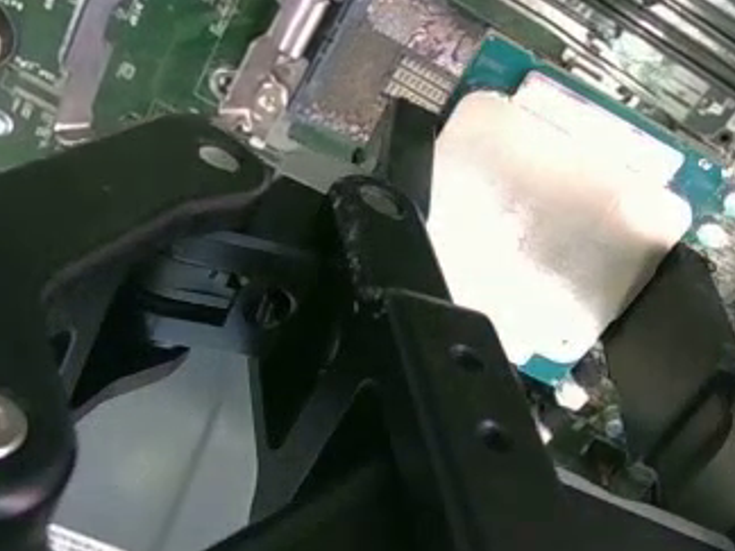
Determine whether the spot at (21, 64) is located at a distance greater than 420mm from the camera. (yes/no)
No
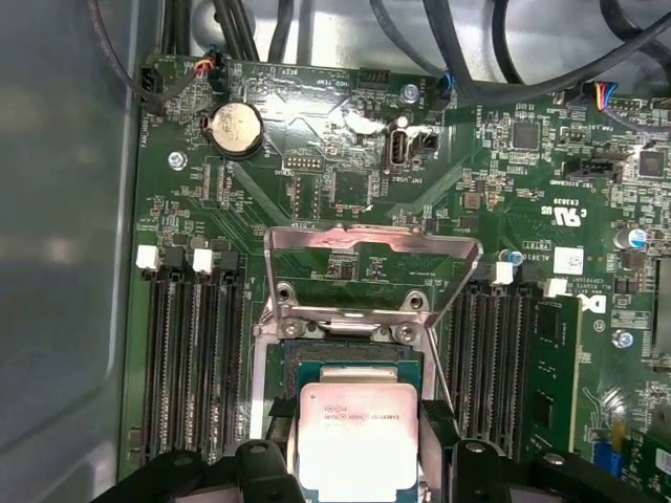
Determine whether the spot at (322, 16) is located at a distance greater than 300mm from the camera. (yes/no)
No
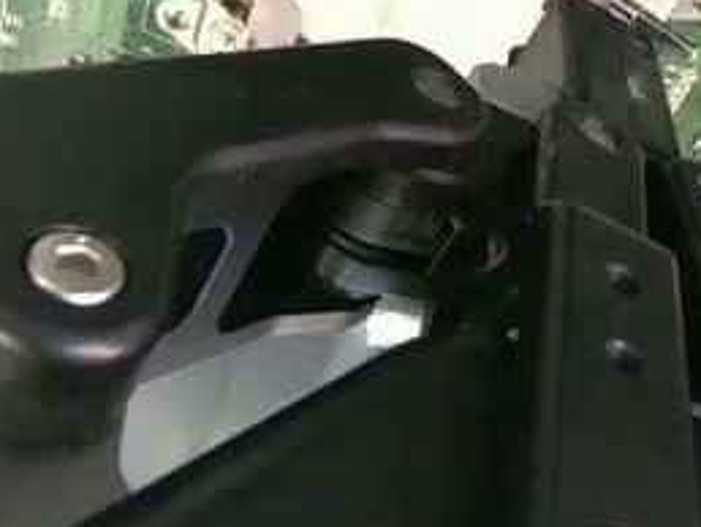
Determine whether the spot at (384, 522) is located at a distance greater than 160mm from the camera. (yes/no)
No
